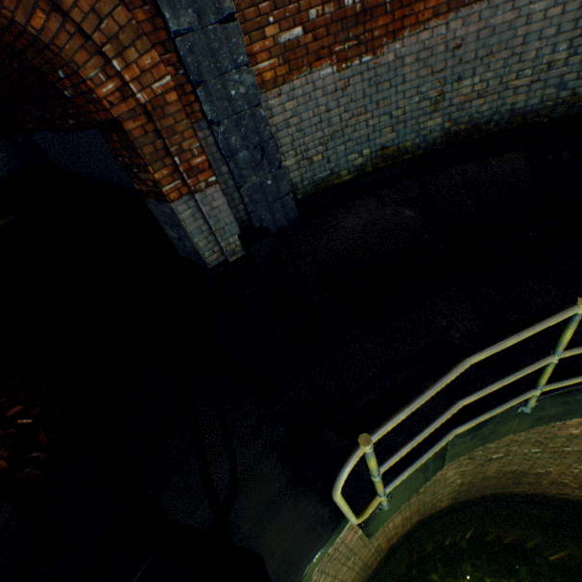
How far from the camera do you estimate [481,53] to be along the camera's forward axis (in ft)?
12.4

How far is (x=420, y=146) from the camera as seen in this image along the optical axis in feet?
14.8

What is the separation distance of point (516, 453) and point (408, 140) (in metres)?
4.90

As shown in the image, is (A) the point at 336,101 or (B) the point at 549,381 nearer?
(B) the point at 549,381

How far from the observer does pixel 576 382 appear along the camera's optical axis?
250 centimetres

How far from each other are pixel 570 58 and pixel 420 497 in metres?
6.43

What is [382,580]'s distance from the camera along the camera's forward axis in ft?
23.5

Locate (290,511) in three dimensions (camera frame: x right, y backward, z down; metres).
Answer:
(-0.01, -2.77, 2.01)

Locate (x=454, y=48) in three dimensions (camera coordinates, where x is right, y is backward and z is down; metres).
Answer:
(1.99, -3.75, -2.97)

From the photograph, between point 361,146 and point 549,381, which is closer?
point 549,381

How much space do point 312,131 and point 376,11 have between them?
136cm

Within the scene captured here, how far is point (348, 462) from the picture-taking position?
146 cm

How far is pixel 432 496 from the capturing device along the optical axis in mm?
5151

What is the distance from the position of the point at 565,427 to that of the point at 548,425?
9.1 inches

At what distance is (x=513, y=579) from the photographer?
29.3ft

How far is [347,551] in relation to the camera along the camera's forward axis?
3.78m

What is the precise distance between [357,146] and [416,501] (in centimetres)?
559

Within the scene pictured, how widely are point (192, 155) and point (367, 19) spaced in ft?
8.22

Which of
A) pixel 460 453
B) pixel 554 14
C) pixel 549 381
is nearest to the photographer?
pixel 549 381

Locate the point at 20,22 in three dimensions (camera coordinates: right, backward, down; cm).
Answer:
(-224, -256, -222)

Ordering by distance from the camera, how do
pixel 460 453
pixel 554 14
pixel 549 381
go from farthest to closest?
pixel 554 14 > pixel 460 453 > pixel 549 381

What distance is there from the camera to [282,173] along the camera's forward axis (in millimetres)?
4087

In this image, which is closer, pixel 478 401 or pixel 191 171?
pixel 478 401
